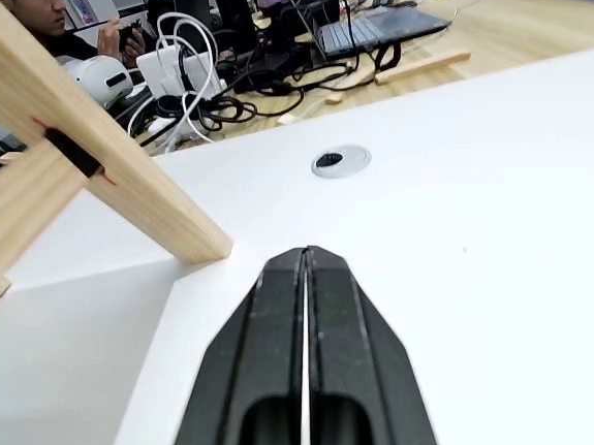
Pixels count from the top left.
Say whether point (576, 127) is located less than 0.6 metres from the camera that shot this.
Yes.

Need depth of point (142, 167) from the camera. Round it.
0.18 metres.

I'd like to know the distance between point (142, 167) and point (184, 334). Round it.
0.10 metres.

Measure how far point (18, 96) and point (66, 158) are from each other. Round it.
0.03 metres.

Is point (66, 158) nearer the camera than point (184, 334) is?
Yes.

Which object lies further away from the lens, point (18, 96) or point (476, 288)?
Point (476, 288).

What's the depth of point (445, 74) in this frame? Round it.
0.43 metres.

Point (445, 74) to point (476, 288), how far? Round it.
0.37 metres.

